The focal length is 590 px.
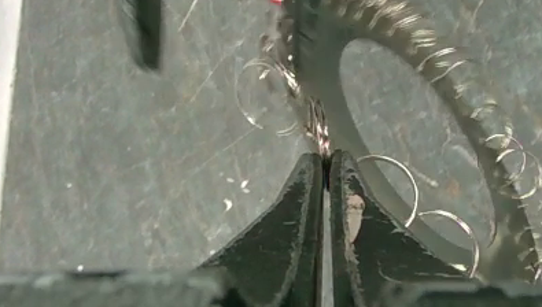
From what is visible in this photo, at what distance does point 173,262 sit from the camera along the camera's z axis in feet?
1.941

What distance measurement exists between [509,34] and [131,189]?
0.410 metres

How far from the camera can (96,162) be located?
26.95 inches

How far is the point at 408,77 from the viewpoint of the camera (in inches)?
19.02

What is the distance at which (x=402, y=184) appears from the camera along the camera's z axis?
46.9 cm

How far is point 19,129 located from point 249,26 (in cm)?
35.9

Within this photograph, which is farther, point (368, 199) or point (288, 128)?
point (288, 128)

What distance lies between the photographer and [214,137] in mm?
592

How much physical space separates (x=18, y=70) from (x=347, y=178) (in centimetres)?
78.1

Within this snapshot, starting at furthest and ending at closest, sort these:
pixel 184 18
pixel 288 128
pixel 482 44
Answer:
pixel 184 18 > pixel 288 128 > pixel 482 44

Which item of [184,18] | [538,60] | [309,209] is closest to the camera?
[309,209]

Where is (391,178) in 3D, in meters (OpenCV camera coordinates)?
(0.098, 0.020, 0.476)

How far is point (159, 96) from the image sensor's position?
648 millimetres

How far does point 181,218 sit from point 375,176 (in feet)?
0.684

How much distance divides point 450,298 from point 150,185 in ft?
2.001

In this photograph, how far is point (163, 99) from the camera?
25.34 inches

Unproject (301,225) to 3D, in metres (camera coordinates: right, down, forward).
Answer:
(0.005, 0.012, 0.099)

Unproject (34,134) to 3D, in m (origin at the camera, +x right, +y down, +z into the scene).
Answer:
(-0.286, -0.025, 0.760)

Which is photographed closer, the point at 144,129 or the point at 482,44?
the point at 482,44

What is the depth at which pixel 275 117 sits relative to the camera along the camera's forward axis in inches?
21.86

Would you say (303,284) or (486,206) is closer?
(303,284)

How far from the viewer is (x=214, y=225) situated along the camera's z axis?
1.873 ft

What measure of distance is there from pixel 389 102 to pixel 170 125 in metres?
0.247
